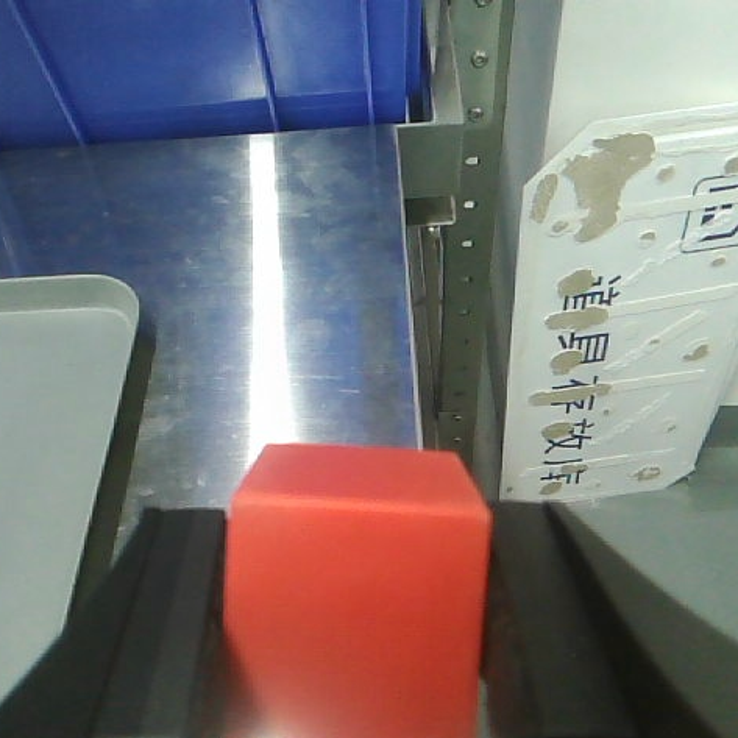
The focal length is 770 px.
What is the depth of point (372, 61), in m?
0.472
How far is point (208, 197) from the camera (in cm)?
47.1
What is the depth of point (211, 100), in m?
0.499
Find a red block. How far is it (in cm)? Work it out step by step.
Position in the image: (359, 545)
Edge pixels: (224, 593), (482, 603)
Apparent span = √((482 - 224)² + (603 - 593)²) = 258 px
Physical span ≈ 3.1 cm
Distance from the camera = focal length × physical span / apparent span = 770 × 3.1 / 258 = 9.3 cm
